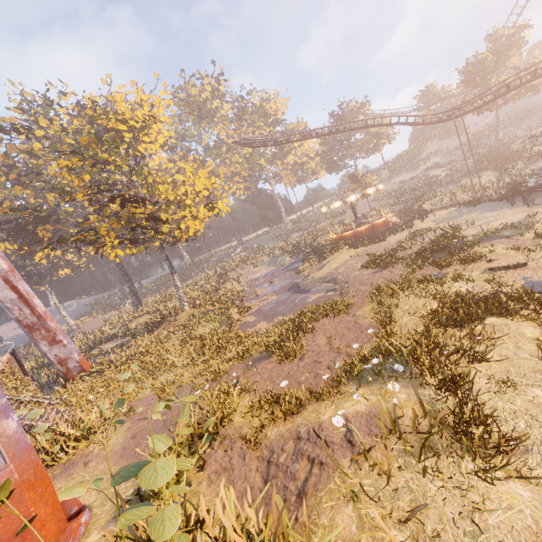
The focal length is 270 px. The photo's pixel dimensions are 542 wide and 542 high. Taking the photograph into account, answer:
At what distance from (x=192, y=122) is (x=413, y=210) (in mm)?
51492

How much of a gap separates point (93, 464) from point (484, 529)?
10478 millimetres

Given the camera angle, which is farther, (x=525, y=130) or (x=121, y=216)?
(x=525, y=130)

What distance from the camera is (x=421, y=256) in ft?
50.8

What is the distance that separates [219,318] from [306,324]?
33.3ft

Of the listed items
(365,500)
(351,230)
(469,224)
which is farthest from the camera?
(351,230)

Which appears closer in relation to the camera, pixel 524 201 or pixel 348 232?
pixel 524 201

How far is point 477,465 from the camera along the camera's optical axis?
4422mm

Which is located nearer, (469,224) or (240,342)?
(240,342)

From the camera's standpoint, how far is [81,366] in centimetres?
1856

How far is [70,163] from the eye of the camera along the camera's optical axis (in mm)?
21625

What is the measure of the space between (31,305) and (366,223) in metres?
33.0

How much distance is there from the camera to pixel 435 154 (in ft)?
194

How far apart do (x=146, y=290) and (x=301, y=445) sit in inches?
2563

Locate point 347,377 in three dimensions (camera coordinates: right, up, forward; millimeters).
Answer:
(2180, -3023, 7707)

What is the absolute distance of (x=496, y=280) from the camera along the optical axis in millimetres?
10461

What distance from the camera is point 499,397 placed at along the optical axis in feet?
18.2

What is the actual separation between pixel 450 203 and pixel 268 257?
2501 cm

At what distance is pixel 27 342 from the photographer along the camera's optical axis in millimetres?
55281

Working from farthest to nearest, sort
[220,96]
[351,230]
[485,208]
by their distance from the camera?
[220,96] > [351,230] > [485,208]

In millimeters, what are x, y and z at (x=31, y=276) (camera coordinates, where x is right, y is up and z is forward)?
(-37823, -870, 42844)

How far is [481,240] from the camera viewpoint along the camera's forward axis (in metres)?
14.8

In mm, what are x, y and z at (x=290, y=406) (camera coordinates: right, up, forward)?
(512, -3473, 6969)
